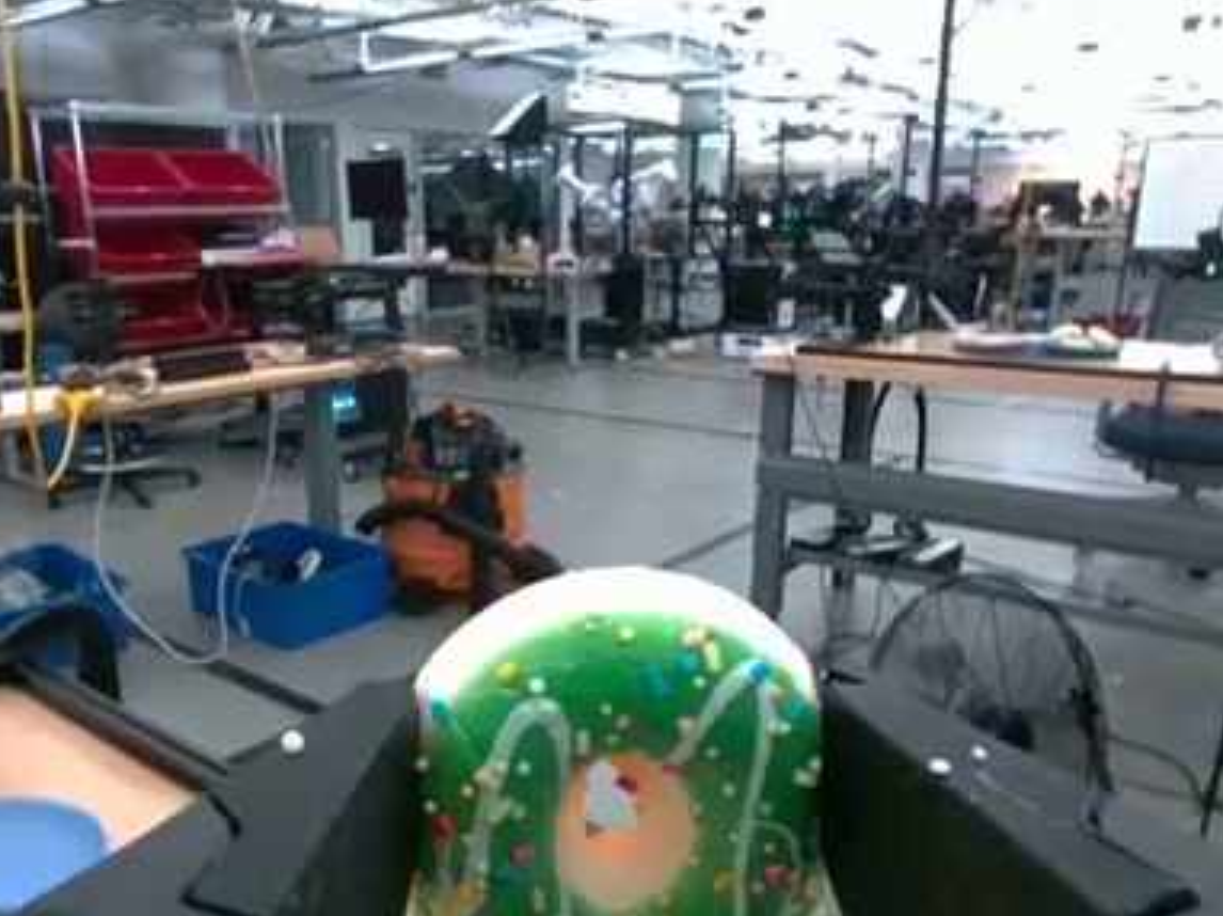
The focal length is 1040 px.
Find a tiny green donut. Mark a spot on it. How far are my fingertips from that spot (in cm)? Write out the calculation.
Where the fingertips would meet: pixel (615, 706), depth ≈ 10.9 cm
Tiny green donut: pixel (619, 872), depth ≈ 9.3 cm
Ahead = object depth - fingertip depth = 9.3 - 10.9 = -1.6 cm
Right of the fingertips ≈ -0.1 cm
Down from the fingertips ≈ 1.2 cm
Straight-line distance = √(ahead² + right² + down²) = √((-1.6)² + (-0.1)² + 1.2²) = 2.0 cm
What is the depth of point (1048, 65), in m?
4.406
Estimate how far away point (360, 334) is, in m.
3.595
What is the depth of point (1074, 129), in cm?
446.8
